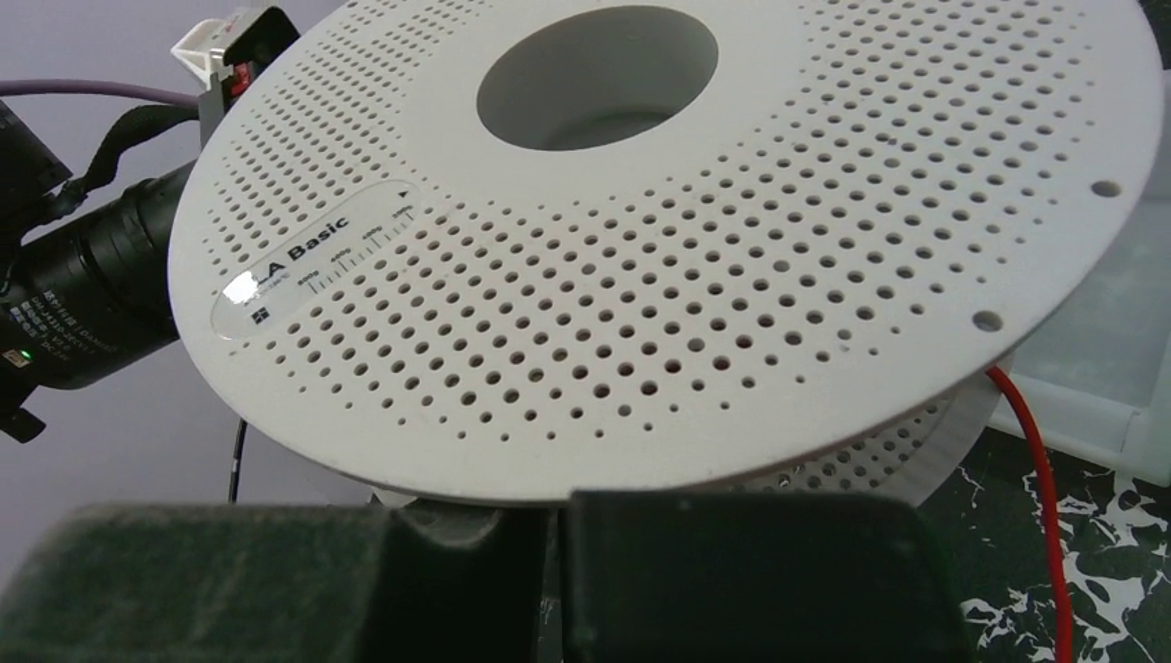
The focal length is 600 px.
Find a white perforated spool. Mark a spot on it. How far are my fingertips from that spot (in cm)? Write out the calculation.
Where the fingertips would meet: pixel (554, 408), depth ≈ 14.9 cm
White perforated spool: pixel (648, 311), depth ≈ 8.6 cm
Ahead = object depth - fingertip depth = 8.6 - 14.9 = -6.3 cm
Right of the fingertips ≈ 1.7 cm
Down from the fingertips ≈ -2.1 cm
Straight-line distance = sqrt(ahead^2 + right^2 + down^2) = sqrt((-6.3)^2 + 1.7^2 + (-2.1)^2) = 6.9 cm
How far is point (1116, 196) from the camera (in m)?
0.079
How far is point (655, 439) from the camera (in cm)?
7.4
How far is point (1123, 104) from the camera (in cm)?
8.6
